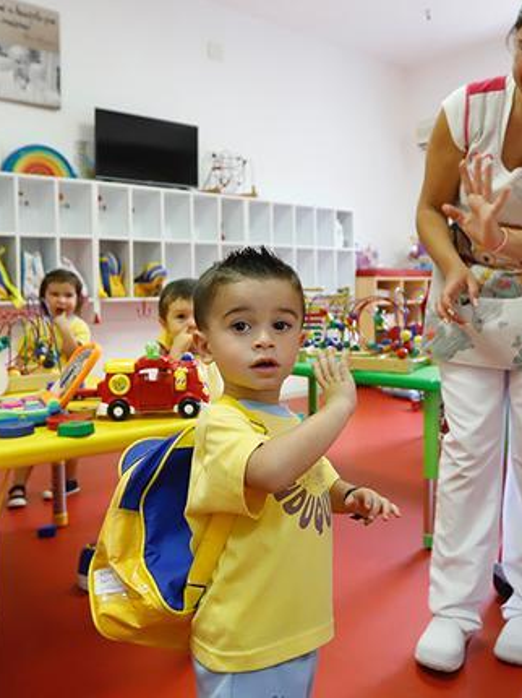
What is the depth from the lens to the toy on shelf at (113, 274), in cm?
470.7
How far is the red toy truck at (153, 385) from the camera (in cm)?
172.0
